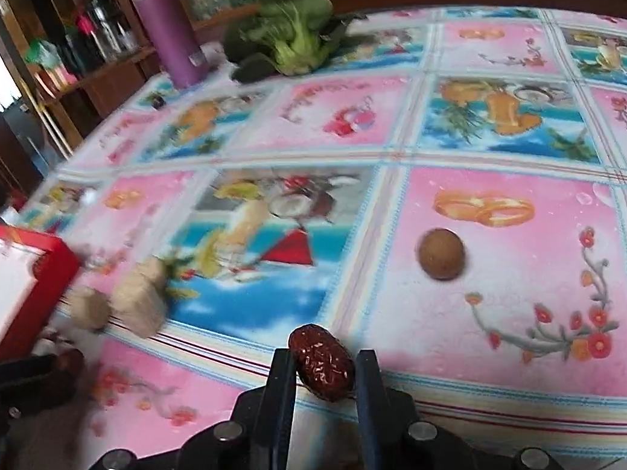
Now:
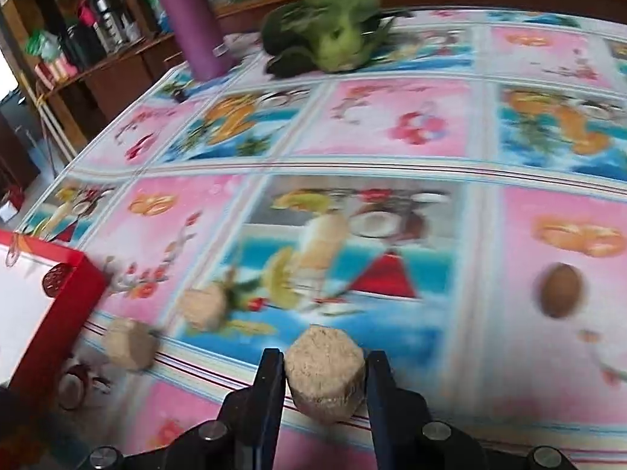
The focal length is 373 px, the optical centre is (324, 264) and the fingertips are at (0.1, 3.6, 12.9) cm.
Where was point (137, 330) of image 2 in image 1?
[96, 298]
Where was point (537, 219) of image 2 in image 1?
[440, 194]
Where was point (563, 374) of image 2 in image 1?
[440, 332]
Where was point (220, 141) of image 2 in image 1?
[185, 142]
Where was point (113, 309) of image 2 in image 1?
[82, 284]
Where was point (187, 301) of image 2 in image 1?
[137, 275]
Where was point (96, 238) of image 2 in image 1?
[76, 229]
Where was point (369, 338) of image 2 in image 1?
[269, 299]
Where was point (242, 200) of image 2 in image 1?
[191, 191]
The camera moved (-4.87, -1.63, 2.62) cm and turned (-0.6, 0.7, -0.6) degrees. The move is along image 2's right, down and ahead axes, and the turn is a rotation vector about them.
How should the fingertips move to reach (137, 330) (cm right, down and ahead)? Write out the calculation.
In image 1: (96, 298)
Lens distortion: too large to triangulate
Estimated depth ≈ 16.2 cm
Right of the camera ≈ -9.1 cm
Down from the camera ≈ 3.2 cm
Offset = (right, down, depth) − fingertips = (-9.1, 3.2, 16.2) − (0.1, 3.6, 12.9) = (-9.2, -0.4, 3.3) cm
Between the fingers? no
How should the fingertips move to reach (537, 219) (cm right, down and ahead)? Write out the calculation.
In image 1: (440, 194)
Lens distortion: too large to triangulate
Estimated depth ≈ 16.8 cm
Right of the camera ≈ 11.0 cm
Down from the camera ≈ -2.3 cm
Offset = (right, down, depth) − fingertips = (11.0, -2.3, 16.8) − (0.1, 3.6, 12.9) = (10.9, -5.9, 3.9) cm
Between the fingers? no
